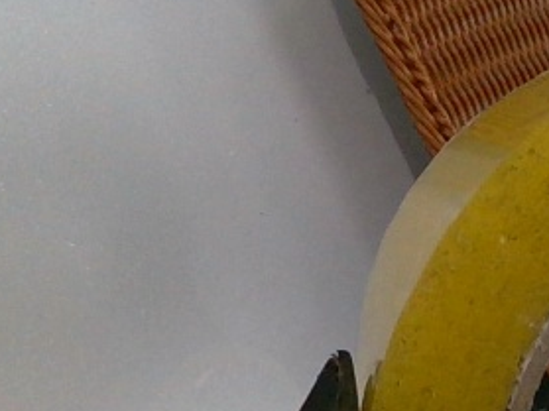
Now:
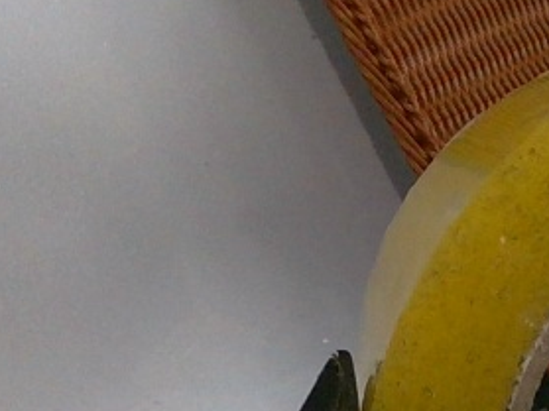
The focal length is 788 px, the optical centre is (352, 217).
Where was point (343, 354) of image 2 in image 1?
on the gripper
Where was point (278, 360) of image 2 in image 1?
hidden
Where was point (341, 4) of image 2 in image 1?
[400, 63]
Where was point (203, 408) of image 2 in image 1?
out of view
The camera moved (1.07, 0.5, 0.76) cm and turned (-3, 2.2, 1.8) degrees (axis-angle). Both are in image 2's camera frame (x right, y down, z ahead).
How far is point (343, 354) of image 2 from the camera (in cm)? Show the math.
In image 1: it moves with the camera, so can't triangulate
Estimated depth ≈ 9.7 cm
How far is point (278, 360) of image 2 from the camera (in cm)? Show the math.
In image 1: hidden, so can't triangulate
Estimated depth ≈ 36.2 cm
